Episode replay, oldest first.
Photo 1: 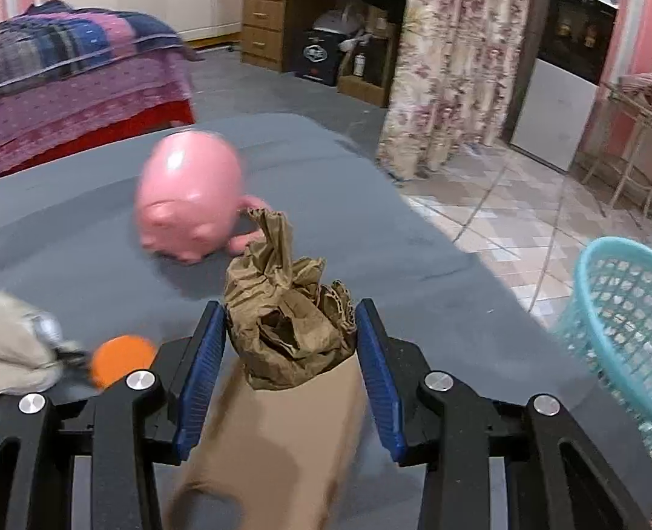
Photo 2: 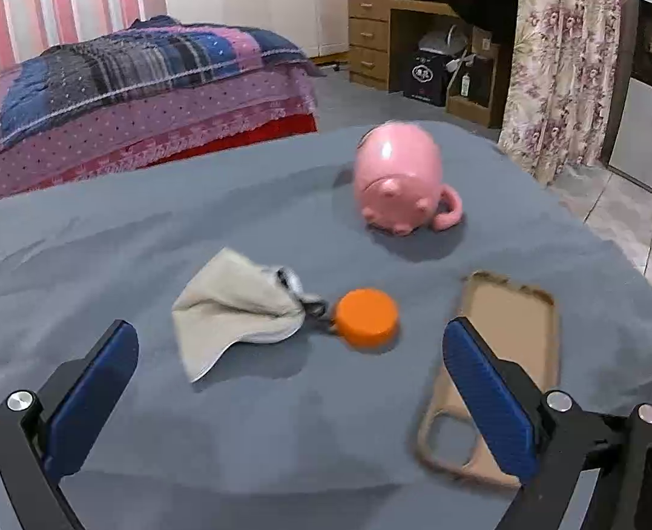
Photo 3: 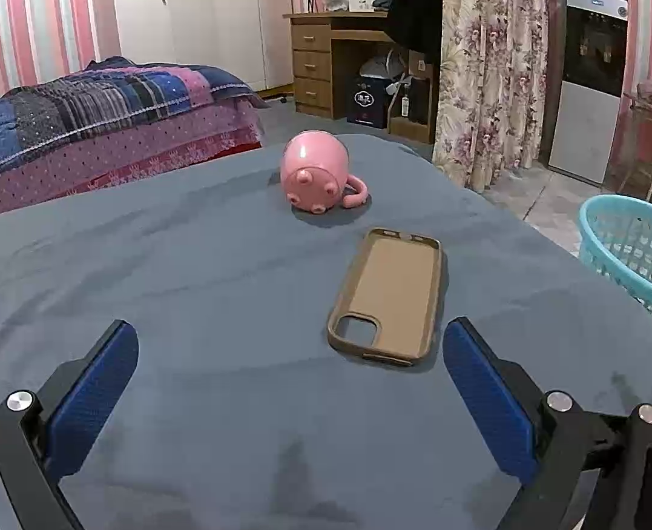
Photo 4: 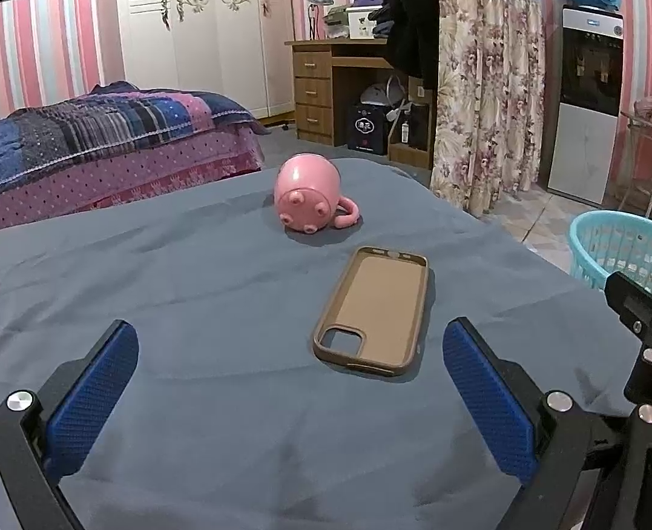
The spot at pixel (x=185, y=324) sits 0.295 metres from the camera.
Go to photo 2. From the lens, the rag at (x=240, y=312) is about 0.225 metres away.
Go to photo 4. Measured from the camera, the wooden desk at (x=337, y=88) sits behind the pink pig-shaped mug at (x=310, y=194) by 1.877 metres.
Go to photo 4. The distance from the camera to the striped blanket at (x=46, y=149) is 0.886 metres.
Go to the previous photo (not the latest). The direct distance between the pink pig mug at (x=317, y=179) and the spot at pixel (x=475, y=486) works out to 0.312 metres.
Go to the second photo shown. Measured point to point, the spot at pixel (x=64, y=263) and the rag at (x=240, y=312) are 0.177 metres apart.
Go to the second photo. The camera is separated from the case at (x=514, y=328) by 0.228 metres.
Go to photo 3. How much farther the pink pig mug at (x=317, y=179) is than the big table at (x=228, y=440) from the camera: 0.175 metres.
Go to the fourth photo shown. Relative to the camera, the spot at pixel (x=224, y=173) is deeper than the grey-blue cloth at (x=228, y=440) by 1.129 metres.
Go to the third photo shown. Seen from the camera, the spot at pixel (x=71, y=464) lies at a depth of 0.065 metres.
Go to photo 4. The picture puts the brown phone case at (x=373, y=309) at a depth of 0.312 metres.
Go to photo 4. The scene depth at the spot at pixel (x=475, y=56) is 1.013 metres.
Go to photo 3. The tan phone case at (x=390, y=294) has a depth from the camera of 0.303 metres.
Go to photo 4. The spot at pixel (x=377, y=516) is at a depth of 0.170 metres.
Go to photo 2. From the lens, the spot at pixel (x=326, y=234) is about 0.304 metres away.
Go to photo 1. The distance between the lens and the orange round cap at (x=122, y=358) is 0.184 metres.
